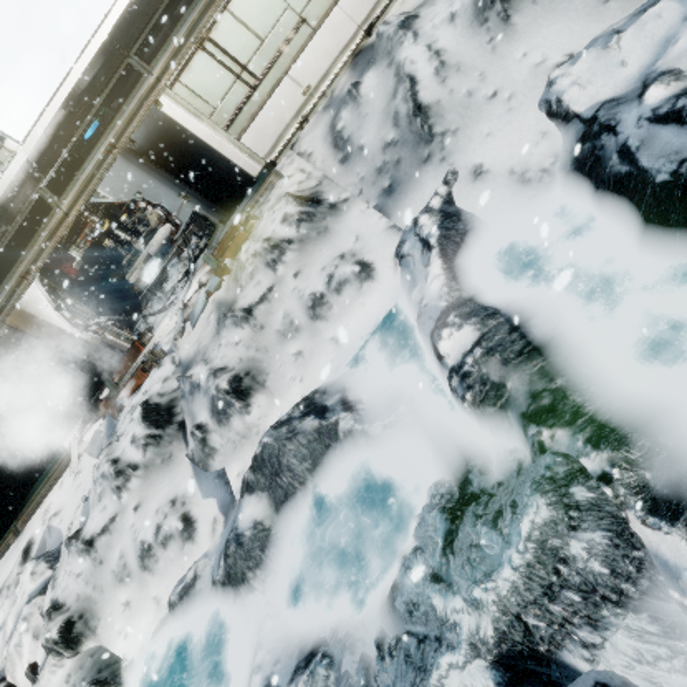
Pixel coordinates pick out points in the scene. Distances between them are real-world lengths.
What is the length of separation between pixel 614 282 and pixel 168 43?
10039 millimetres

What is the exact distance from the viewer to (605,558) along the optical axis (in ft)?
13.5

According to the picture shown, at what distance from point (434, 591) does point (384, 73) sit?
8280 mm

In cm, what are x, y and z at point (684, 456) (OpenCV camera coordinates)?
(257, 81, 424)

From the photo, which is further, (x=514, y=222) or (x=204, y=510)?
(x=204, y=510)

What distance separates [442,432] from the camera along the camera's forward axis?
20.1 feet

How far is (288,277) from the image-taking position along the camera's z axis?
9.13 metres

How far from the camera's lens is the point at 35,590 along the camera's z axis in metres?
10.4

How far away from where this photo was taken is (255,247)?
31.0 feet

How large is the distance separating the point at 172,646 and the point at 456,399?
19.2 feet

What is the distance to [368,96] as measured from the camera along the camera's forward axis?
940cm

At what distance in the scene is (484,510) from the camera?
193 inches

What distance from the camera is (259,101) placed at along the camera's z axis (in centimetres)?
1102

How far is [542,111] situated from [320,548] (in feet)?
21.1

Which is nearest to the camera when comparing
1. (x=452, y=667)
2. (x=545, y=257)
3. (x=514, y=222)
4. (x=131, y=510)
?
(x=452, y=667)

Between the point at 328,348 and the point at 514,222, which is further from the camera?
the point at 328,348

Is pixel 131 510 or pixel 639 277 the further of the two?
pixel 131 510

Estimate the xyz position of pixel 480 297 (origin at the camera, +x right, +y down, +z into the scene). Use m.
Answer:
(1.67, -0.60, 6.48)

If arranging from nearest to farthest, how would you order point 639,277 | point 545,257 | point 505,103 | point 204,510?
point 639,277 < point 545,257 < point 505,103 < point 204,510

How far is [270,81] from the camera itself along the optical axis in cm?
1089

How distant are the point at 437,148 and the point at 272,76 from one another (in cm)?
504

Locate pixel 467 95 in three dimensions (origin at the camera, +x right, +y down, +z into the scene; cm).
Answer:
(191, -384, 777)

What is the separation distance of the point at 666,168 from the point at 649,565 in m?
3.39
